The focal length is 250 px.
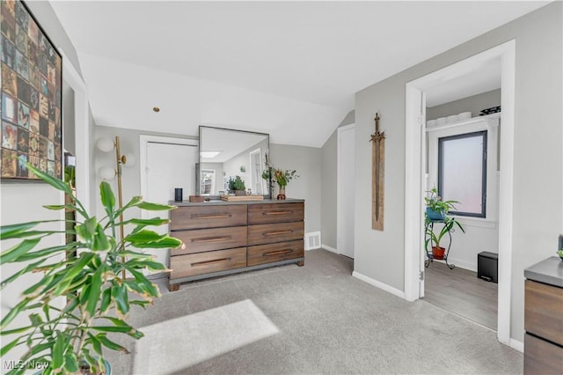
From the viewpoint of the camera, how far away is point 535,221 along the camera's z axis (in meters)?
1.76

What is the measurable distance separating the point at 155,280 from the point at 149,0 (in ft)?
9.94

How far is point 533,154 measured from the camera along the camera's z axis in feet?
5.81

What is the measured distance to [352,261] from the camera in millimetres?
3916

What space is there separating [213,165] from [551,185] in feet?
11.3

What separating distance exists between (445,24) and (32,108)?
2.72m

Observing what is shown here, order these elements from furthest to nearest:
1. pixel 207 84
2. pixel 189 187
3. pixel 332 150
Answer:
pixel 332 150 > pixel 189 187 > pixel 207 84

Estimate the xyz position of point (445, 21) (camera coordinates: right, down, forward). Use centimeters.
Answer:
(125, -126, 188)

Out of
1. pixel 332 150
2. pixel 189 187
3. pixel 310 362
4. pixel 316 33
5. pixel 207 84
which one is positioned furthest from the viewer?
pixel 332 150

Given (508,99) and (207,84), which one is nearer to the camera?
(508,99)

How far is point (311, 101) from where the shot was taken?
371 centimetres

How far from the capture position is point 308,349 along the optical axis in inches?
72.1

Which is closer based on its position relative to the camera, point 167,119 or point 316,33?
point 316,33

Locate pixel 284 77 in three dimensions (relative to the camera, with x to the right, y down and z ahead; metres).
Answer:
(0.04, -1.28, 2.88)

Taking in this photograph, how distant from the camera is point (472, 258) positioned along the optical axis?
3.50 m

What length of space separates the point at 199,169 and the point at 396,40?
2781 mm

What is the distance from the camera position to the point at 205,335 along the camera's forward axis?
200cm

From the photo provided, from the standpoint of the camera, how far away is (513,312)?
186 cm

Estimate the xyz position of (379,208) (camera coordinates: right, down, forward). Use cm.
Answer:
(116, 25, 292)

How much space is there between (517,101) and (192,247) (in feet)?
10.9

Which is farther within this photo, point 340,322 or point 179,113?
point 179,113

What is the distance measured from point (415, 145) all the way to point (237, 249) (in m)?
2.45

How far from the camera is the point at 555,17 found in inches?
65.9
